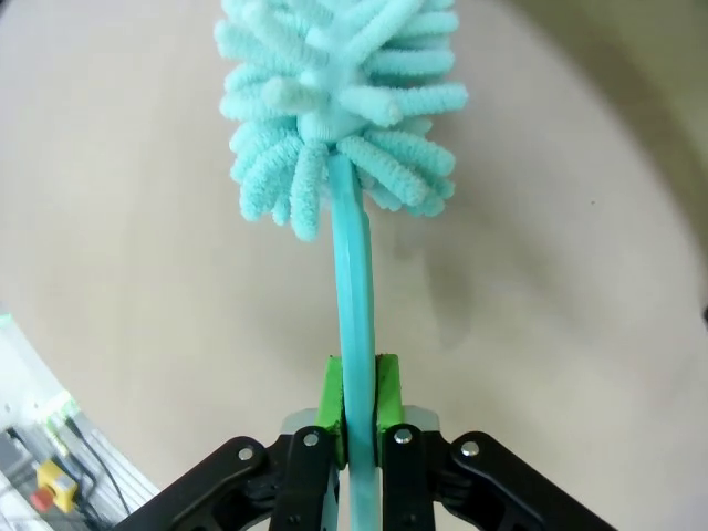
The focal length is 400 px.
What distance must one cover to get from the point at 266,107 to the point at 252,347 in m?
0.164

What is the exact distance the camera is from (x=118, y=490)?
508 millimetres

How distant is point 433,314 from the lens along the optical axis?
0.685 ft

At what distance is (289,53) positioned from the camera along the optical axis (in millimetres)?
92

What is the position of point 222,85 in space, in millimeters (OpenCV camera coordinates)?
(-72, -103, 197)

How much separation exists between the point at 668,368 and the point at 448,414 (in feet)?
0.483

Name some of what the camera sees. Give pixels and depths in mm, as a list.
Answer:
- teal fluffy duster (337, 100): 94 mm

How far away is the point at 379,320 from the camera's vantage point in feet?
0.703

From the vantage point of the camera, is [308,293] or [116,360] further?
[116,360]

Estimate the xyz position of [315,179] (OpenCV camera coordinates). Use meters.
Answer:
(-0.009, -0.024, 0.100)

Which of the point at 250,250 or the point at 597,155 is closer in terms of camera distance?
the point at 597,155

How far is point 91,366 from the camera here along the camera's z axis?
0.263 metres

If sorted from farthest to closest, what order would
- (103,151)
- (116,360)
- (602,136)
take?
1. (116,360)
2. (103,151)
3. (602,136)

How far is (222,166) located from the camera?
0.683 ft

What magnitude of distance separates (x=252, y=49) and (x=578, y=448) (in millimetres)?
273

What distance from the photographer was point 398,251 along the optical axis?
20.4 centimetres

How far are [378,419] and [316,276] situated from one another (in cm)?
11.4

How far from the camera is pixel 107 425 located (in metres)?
0.277
